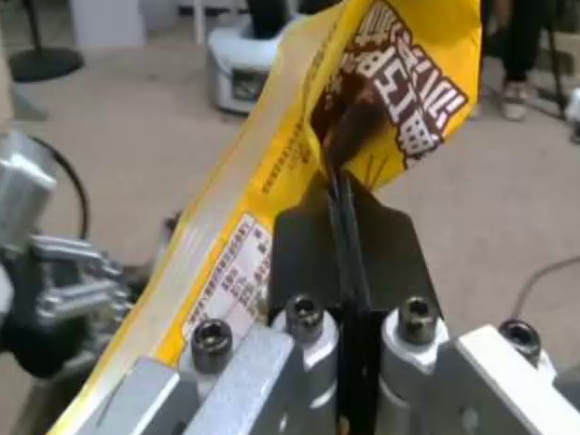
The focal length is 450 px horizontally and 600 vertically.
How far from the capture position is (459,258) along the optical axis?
1.12m

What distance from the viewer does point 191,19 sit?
281.8cm

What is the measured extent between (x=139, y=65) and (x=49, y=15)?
1.16 m

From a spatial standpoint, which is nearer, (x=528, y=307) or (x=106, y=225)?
(x=528, y=307)

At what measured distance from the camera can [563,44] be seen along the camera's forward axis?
6.779ft

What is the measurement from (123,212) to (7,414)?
535mm

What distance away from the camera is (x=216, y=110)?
5.842 feet

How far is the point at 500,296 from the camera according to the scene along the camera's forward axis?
3.357ft

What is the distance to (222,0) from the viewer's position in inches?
108.00

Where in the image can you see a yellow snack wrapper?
(367, 100)

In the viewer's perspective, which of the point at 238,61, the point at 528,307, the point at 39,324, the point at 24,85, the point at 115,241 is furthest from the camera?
the point at 24,85

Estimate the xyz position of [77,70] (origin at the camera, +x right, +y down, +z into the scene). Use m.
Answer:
(-1.003, -0.526, 2.145)

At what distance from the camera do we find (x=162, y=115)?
1753 mm

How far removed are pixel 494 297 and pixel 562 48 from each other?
151.1cm

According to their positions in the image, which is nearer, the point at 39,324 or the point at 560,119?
the point at 39,324

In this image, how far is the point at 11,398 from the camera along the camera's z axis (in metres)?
0.84

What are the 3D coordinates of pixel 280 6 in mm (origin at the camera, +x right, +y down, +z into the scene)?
(-35, -590, 1670)

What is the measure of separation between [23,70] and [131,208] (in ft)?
3.73
